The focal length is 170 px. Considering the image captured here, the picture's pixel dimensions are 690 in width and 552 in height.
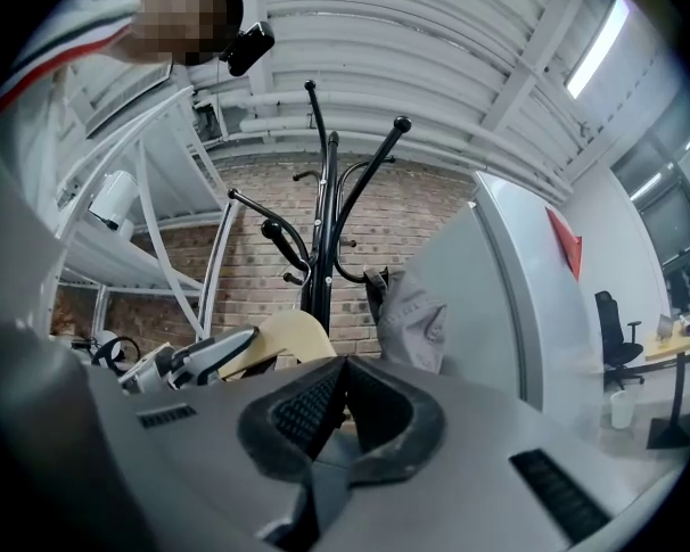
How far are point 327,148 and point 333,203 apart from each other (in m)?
0.140

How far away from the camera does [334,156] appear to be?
33.1 cm

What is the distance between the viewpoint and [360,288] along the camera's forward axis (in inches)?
32.10

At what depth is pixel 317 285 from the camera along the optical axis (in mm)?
263

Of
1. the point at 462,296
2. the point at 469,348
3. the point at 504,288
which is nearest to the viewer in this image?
the point at 504,288

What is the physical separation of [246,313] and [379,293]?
0.688 meters

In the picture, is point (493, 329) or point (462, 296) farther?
point (462, 296)

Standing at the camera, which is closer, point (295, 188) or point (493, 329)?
point (493, 329)

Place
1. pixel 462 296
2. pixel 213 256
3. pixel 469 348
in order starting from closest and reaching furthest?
1. pixel 469 348
2. pixel 462 296
3. pixel 213 256

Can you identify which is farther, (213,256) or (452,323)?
(213,256)

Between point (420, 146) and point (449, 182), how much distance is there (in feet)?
1.272

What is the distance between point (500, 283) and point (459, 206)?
120.1 cm

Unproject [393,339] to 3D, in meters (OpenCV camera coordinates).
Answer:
(0.062, 0.081, 0.208)

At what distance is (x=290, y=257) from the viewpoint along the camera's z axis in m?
0.211

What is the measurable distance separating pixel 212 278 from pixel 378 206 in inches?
38.41

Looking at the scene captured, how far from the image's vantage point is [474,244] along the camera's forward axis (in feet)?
0.974

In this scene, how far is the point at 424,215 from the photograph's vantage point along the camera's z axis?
1021 millimetres

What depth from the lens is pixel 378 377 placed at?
0.248 ft

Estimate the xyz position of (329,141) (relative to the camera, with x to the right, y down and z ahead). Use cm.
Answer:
(-3.4, -30.0, 32.5)

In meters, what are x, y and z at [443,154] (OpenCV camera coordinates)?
(0.801, -0.987, 1.108)

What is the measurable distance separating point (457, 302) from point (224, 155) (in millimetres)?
1804

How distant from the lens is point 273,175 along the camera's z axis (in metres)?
1.025

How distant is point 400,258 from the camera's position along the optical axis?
0.892 metres
